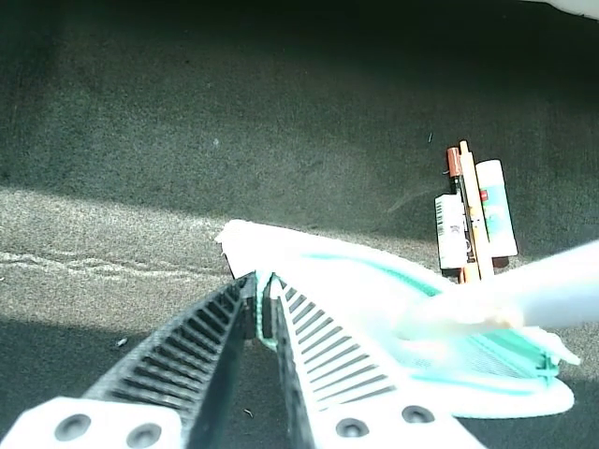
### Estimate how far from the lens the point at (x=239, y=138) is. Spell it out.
thirty-two centimetres

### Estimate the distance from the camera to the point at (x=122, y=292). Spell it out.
twenty-nine centimetres

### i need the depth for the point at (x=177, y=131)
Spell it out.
thirty-one centimetres

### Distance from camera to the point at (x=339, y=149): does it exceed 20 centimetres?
yes

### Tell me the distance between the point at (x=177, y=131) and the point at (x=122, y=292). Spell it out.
twelve centimetres

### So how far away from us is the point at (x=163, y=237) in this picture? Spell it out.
thirty centimetres

